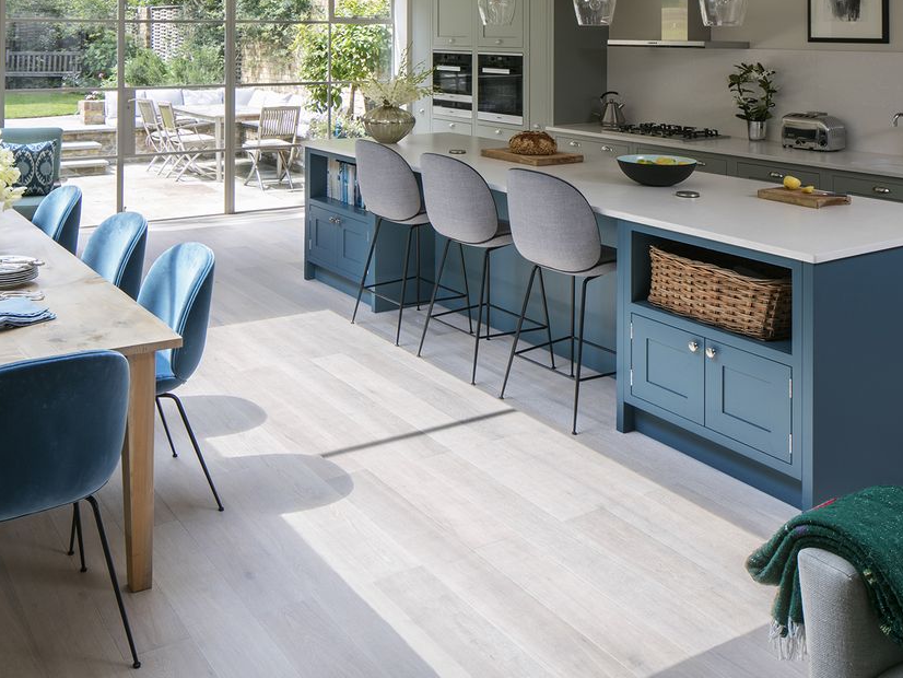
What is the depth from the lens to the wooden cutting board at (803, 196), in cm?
419.5
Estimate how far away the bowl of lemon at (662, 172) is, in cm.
464.8
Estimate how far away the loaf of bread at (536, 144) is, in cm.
562.9
